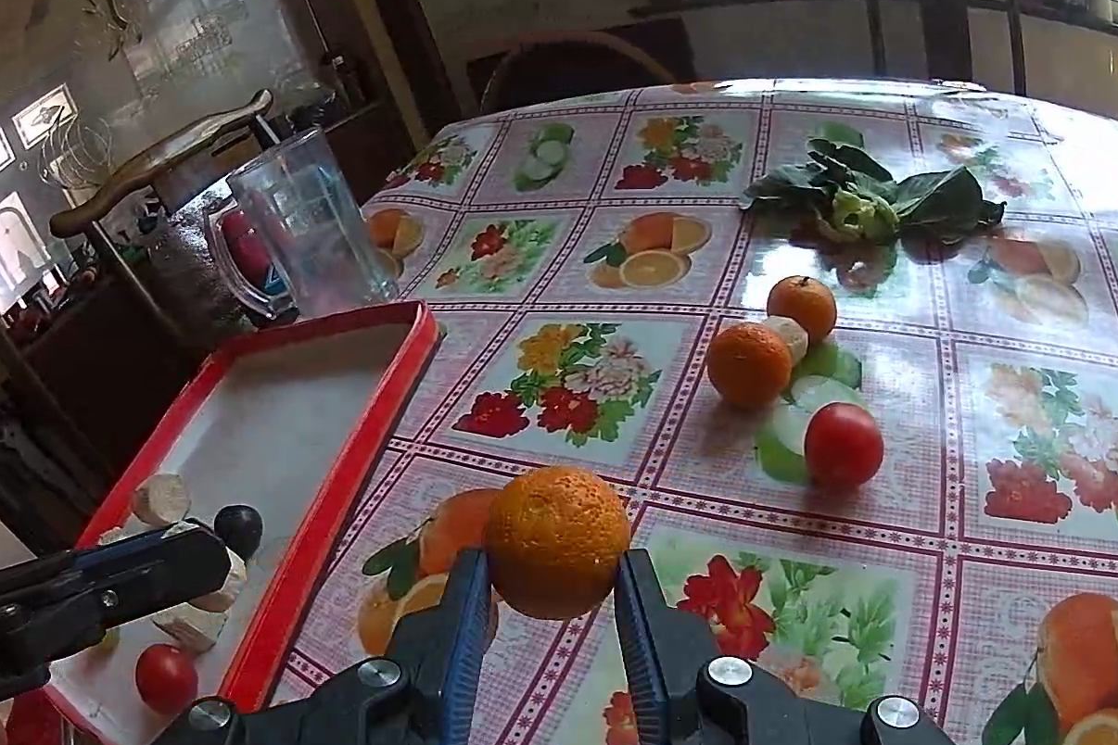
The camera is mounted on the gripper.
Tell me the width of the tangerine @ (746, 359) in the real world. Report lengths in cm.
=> Approximately 3.6 cm.
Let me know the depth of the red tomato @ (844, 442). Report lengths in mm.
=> The camera is 182 mm from the red tomato @ (844, 442).
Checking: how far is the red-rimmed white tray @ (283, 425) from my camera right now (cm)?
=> Estimated at 34.1 cm.
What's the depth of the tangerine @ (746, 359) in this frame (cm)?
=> About 22.1 cm.
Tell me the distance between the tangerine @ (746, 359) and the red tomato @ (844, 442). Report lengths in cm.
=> About 5.6 cm apart.
